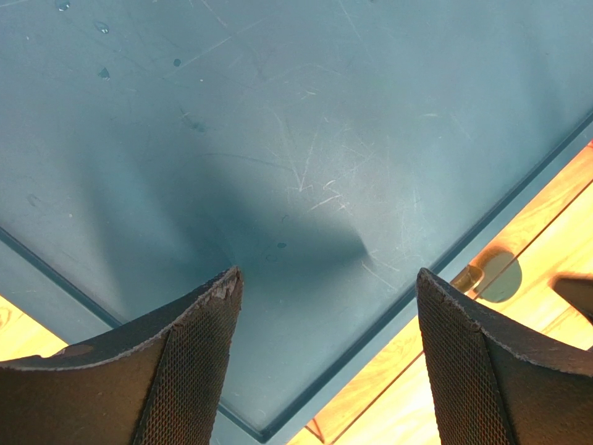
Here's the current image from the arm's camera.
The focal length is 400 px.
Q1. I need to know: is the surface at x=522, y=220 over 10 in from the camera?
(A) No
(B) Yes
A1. (B) Yes

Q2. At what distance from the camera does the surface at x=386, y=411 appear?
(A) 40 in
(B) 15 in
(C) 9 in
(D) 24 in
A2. (B) 15 in

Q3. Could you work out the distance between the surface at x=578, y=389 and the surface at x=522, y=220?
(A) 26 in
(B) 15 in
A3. (B) 15 in

